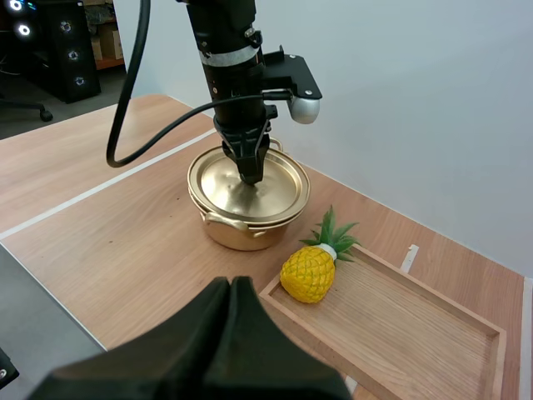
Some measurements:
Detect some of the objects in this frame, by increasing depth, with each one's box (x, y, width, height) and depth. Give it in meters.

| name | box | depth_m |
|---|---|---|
| yellow toy pineapple | [280, 207, 80, 96] | 0.360 |
| wooden tray | [261, 247, 245, 153] | 0.378 |
| cardboard box | [91, 37, 11, 24] | 2.135 |
| cardboard box | [98, 23, 25, 36] | 2.181 |

